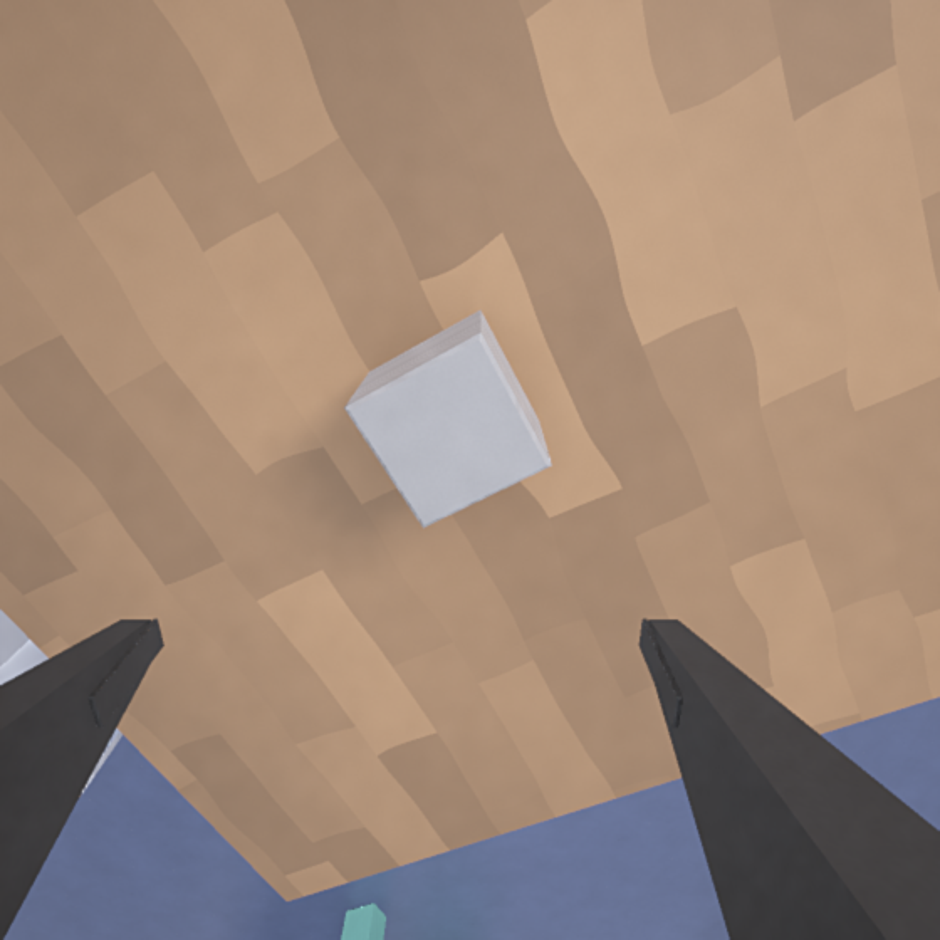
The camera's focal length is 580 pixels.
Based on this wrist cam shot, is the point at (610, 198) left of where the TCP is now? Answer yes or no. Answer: no
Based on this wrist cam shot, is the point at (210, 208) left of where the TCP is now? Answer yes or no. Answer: yes
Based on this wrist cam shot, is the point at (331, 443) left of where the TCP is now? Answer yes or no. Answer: yes
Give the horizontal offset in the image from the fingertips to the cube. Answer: 0.6 cm to the right, more or less.
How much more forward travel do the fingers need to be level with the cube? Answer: 7.7 cm in the pointing direction.
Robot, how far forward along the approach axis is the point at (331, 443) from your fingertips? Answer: Looks like 12.2 cm.
